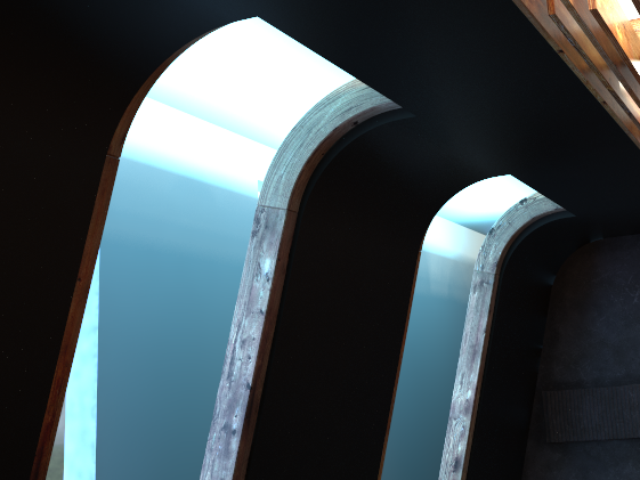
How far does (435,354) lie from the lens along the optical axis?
9.74 meters

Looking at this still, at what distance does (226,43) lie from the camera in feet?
17.0

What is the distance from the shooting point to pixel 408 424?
29.4 ft

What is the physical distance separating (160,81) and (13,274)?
8.34 feet

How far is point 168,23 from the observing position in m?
3.45

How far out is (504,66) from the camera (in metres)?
4.10

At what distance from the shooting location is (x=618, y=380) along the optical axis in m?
8.89

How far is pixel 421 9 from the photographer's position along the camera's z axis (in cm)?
346

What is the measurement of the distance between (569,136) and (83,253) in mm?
2744

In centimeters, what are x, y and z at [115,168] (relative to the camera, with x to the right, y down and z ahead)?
(-76, -27, 381)

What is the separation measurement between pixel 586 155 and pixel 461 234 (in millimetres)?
5157

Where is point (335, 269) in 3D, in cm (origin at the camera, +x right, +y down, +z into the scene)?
(9, 15, 541)

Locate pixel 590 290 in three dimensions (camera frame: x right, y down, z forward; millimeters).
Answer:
(2478, 465, 9095)

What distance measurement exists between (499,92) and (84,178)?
189cm

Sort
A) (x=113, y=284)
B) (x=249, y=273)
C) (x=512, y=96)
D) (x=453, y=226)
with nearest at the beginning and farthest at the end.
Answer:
(x=512, y=96)
(x=249, y=273)
(x=113, y=284)
(x=453, y=226)

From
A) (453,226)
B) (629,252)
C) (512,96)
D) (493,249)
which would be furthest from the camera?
(453,226)

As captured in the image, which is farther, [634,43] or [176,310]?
[176,310]

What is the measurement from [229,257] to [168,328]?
830 mm

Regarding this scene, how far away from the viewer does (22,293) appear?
3475mm

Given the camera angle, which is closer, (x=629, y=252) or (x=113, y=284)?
(x=113, y=284)

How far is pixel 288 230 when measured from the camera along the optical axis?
496cm

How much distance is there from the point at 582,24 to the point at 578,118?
1669mm

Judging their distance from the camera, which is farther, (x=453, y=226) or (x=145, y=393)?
(x=453, y=226)
